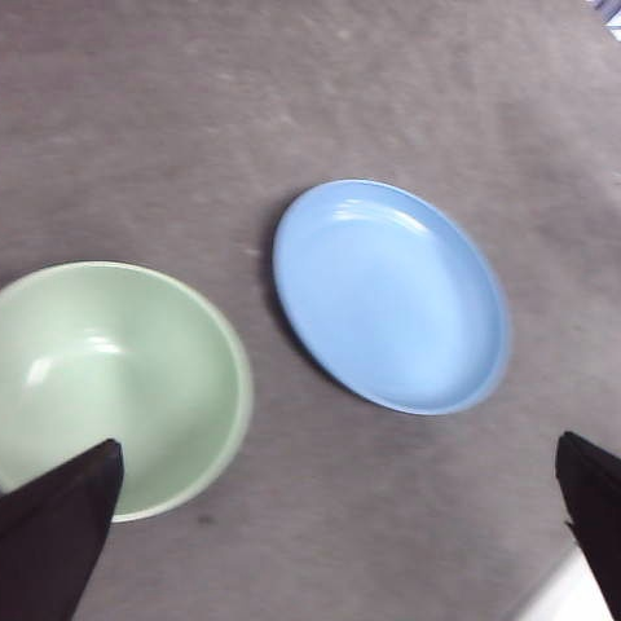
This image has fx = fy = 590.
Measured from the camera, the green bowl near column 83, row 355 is 13.9 inches away.
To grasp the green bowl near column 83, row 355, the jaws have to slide left.
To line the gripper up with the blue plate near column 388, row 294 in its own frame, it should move 1.4 inches to the right and 3.2 inches down.
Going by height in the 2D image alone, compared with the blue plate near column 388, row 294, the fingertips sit lower.
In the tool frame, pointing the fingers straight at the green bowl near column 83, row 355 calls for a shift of 6.2 inches to the left and 3.1 inches down.
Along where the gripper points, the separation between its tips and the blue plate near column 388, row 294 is 13.5 inches.
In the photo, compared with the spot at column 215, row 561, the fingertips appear higher.
